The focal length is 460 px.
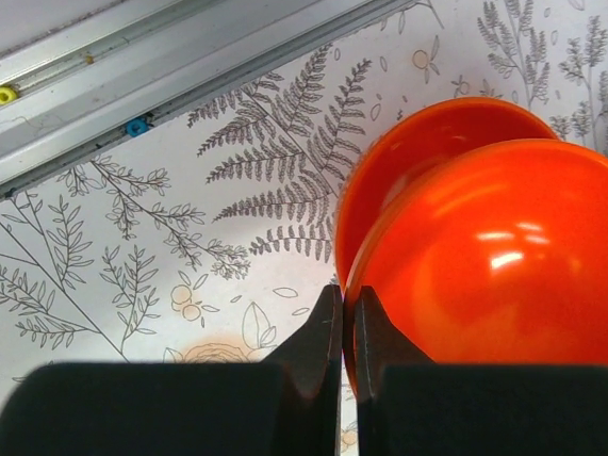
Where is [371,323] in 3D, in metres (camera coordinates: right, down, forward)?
(0.016, 0.022, 0.105)

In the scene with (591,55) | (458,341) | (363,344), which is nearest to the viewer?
(363,344)

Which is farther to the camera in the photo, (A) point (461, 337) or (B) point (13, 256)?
(B) point (13, 256)

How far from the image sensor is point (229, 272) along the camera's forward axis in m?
0.226

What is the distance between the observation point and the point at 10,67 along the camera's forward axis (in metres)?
0.214

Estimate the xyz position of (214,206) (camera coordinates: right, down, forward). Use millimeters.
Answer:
(-40, -10, 217)

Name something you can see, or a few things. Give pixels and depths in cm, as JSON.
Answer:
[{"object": "aluminium wall rail", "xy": [151, 68], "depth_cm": 21.7}, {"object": "glossy orange bowl", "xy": [514, 258], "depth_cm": 16.4}]

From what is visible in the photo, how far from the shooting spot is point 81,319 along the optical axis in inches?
8.65

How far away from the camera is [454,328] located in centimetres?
16.6

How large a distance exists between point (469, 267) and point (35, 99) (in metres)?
0.201

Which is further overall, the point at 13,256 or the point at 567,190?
the point at 13,256

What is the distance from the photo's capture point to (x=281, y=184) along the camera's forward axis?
22.0 centimetres

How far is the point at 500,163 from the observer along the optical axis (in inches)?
5.48

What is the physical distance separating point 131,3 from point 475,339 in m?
0.203

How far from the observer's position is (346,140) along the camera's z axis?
0.220 meters

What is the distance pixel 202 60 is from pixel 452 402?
0.695 feet

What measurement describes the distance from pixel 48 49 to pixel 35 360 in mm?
138

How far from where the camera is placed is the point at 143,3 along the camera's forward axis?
21.2cm
